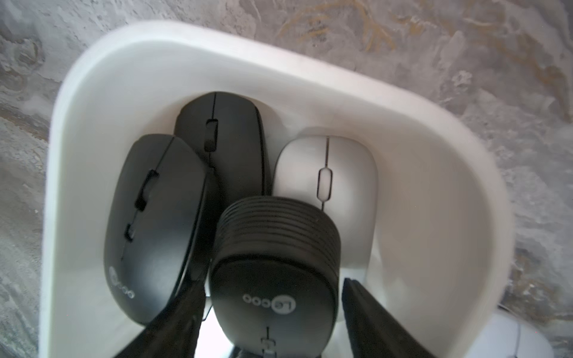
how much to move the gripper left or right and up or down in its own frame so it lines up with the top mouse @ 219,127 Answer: It's 3.0 cm left and 6.2 cm up.
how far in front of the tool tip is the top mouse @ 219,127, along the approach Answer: About 4.2 cm.
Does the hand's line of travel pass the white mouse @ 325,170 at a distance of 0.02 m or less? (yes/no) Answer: no
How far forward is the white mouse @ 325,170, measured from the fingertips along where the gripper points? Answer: Around 3.1 cm forward.
